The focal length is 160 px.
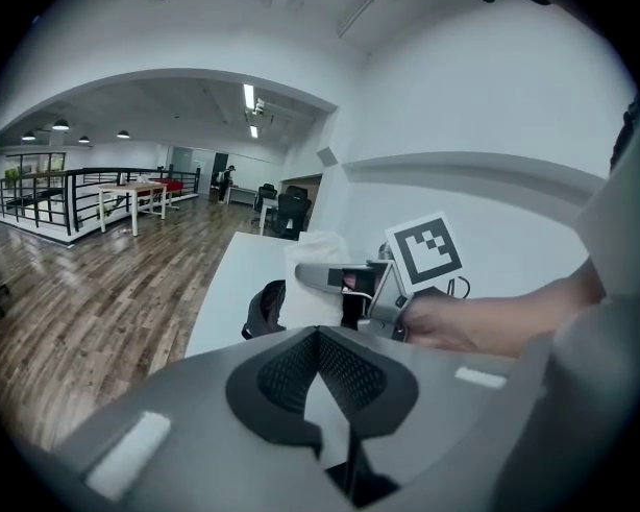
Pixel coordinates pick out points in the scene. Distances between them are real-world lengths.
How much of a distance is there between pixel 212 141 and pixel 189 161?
3.522 ft

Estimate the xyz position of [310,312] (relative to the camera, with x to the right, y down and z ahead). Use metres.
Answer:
(-0.013, 0.074, 0.199)

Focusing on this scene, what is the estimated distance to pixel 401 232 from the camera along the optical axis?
14.1 cm

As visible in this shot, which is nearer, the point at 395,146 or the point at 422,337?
the point at 422,337

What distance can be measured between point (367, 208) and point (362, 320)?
133.7 centimetres

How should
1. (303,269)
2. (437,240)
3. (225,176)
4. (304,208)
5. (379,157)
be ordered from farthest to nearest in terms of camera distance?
(225,176), (304,208), (379,157), (303,269), (437,240)

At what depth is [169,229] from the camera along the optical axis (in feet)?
7.002

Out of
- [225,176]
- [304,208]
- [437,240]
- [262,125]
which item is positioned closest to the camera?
[437,240]

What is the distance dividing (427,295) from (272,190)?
4374 millimetres

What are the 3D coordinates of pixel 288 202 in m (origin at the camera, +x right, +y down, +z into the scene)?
(-0.475, -0.798, 2.251)

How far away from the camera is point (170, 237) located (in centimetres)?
192.9

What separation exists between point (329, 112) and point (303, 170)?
1.654 meters

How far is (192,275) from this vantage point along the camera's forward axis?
1.421 meters

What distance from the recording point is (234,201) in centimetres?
517.9

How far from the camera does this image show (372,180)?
4.290 feet

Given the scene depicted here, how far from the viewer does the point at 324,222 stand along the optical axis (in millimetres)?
1750

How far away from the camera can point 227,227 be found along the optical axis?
10.162 ft

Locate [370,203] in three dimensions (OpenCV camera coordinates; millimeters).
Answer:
(449, -461, 1319)

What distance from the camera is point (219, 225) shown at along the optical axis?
3.063 metres

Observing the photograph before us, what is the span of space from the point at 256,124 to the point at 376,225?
4.937 meters

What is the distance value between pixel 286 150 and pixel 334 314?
6128 mm

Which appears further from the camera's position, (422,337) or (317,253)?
(317,253)

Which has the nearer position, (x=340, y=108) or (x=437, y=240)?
(x=437, y=240)
